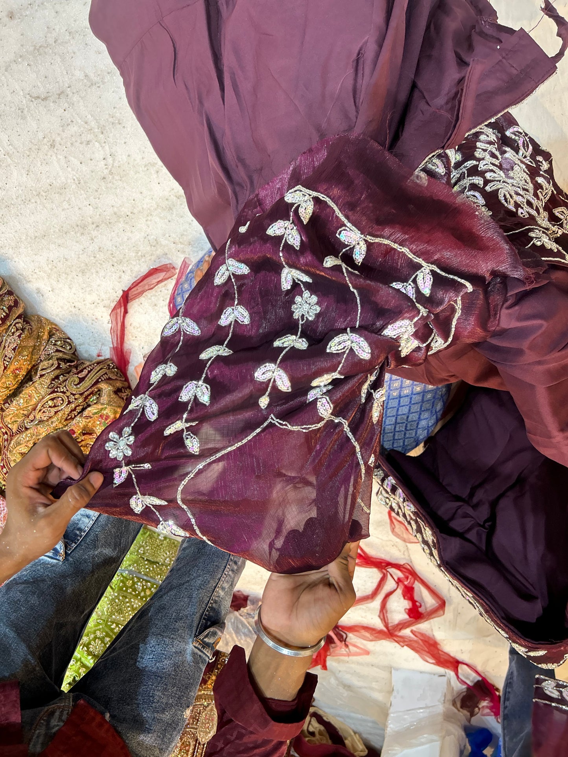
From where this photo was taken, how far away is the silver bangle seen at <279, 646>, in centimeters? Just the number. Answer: 73.9
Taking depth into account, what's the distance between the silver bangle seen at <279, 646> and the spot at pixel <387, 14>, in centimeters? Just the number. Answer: 63.1
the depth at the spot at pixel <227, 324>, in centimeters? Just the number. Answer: 69.5
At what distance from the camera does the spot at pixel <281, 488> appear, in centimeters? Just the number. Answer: 65.2
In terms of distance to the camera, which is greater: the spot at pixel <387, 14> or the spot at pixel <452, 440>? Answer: spot at pixel <452, 440>
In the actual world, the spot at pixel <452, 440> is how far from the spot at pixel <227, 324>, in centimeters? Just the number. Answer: 41.1
